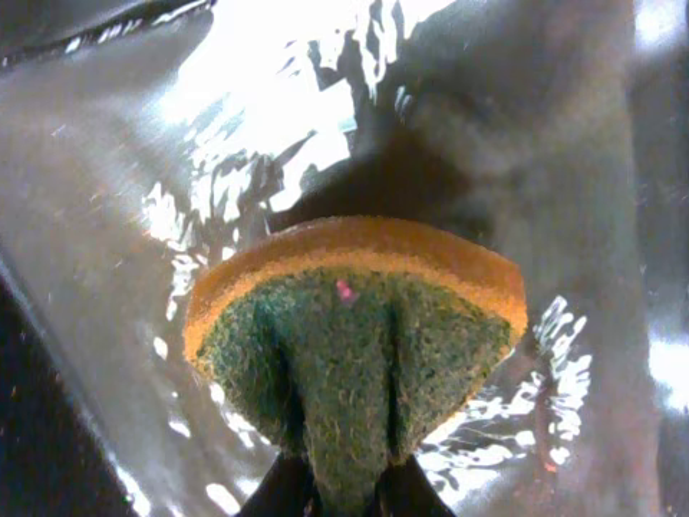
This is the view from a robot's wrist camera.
Given the folded green-and-orange sponge located at 349,331 and pixel 177,329, return the one farther from the camera.

pixel 177,329

ok so pixel 164,384 and pixel 470,131, which one is further away from the camera in this shot

pixel 164,384

Guess how far pixel 151,171 is from the lens. Answer in inches.

4.2 inches

the camera and pixel 43,102 less than 2 inches apart?

no

